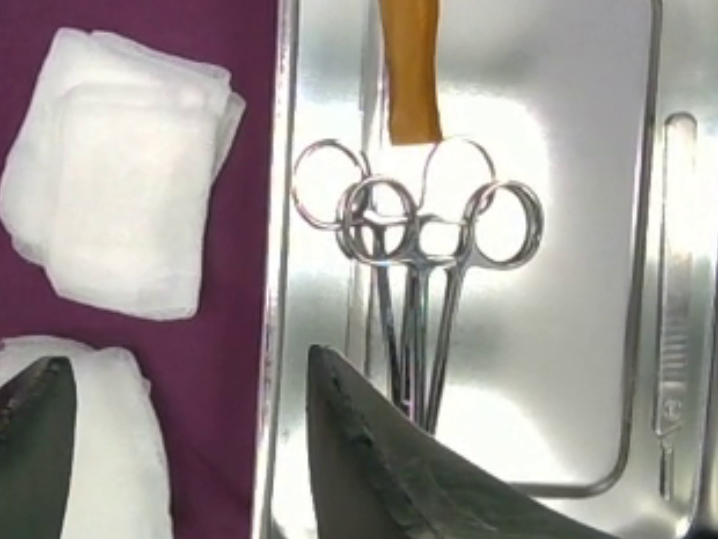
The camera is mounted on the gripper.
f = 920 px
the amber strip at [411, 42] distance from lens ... 11.4 inches
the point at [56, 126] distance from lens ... 10.5 inches
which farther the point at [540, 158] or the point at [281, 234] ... the point at [540, 158]
